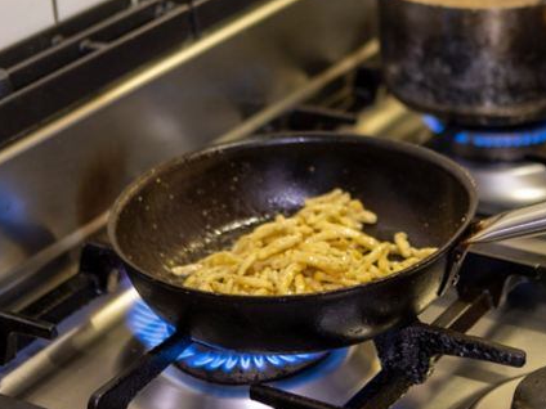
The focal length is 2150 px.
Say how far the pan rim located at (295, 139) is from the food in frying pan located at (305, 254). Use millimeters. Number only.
138

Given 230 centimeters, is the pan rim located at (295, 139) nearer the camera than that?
yes

